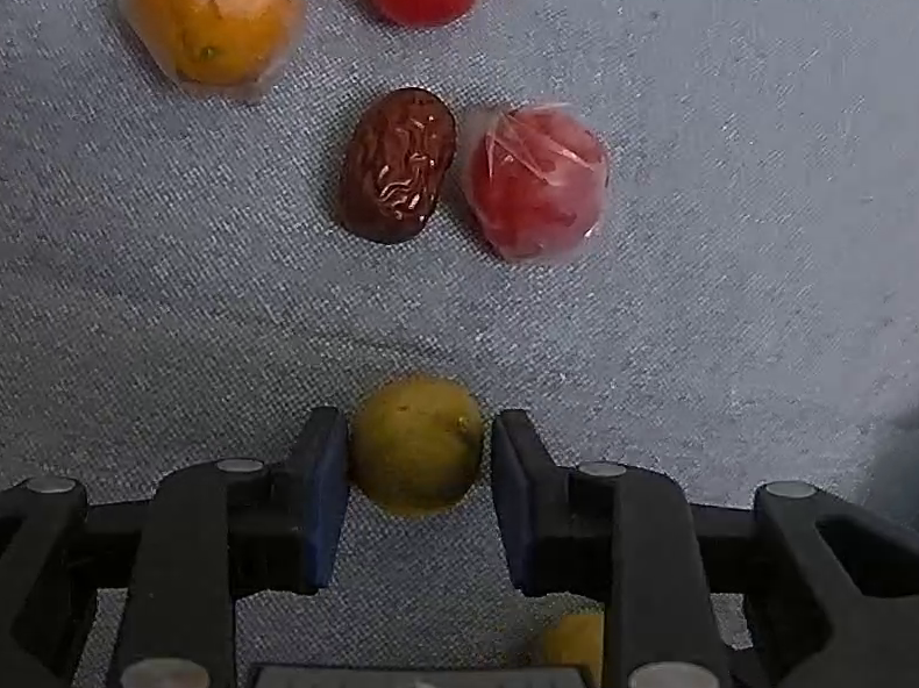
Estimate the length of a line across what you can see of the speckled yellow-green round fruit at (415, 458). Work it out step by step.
Physical size ≈ 2.5 cm
Edges: (411, 517), (421, 374)
Apparent size = √((421 − 411)² + (517 − 374)²) = 143 px
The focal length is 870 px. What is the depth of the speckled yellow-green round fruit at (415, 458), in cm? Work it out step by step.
Distance = focal length × physical size ÷ apparent size = 870 × 2.5 ÷ 143 = 15.2 cm
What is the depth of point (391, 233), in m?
0.177
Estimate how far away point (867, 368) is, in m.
0.202
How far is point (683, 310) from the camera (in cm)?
19.6
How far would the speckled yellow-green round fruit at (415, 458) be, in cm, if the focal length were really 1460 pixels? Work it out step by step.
Distance = focal length × physical size ÷ apparent size = 1460 × 2.5 ÷ 143 = 25.5 cm
